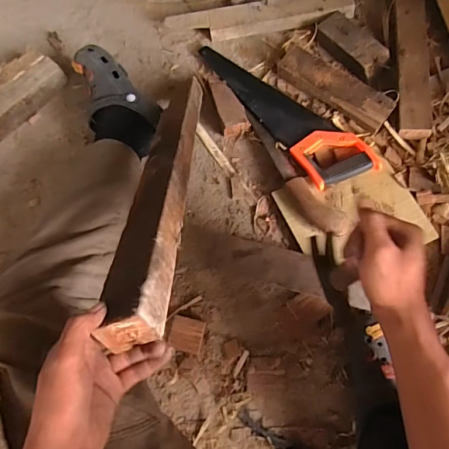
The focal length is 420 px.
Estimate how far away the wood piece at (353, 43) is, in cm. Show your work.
Edges: (323, 20), (379, 68)
Actual size ≈ 15.4 cm
Size in pixels = √((379 − 323)² + (68 − 20)²) = 74 px
Distance from the camera = focal length × actual size ÷ size in pixels = 420 × 15.4 ÷ 74 = 87.4 cm
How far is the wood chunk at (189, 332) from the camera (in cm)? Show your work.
Edges: (169, 333), (203, 341)
Actual size ≈ 6.0 cm
Size in pixels = √((203 − 169)² + (341 − 333)²) = 35 px
Distance from the camera = focal length × actual size ÷ size in pixels = 420 × 6.0 ÷ 35 = 72.0 cm
